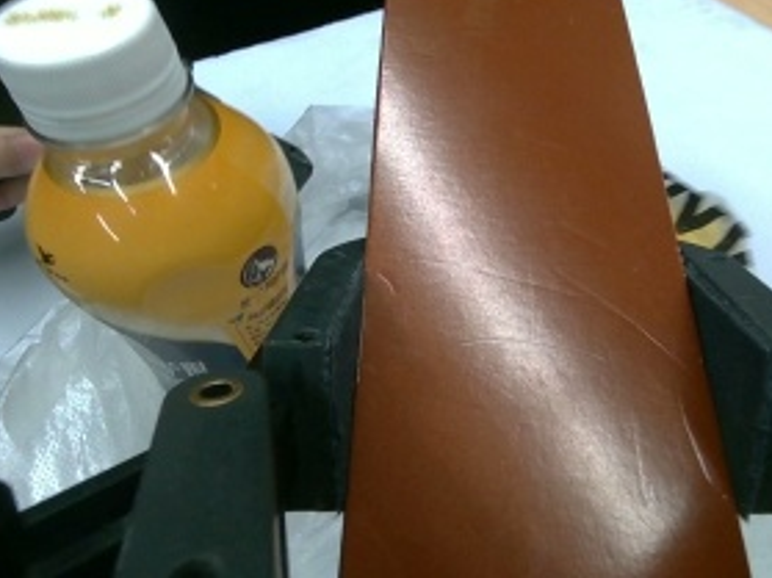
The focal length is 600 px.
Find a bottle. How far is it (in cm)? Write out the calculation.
Location: (159, 206)
Edges: (37, 259), (219, 101)
Apparent size = sqrt((219 - 37)^2 + (259 - 101)^2) = 241 px
Real size ≈ 5.1 cm
Depth = focal length * real size / apparent size = 600 * 5.1 / 241 = 12.7 cm
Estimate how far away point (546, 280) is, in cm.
8.9
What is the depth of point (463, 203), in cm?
9.5
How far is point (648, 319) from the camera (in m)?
0.087
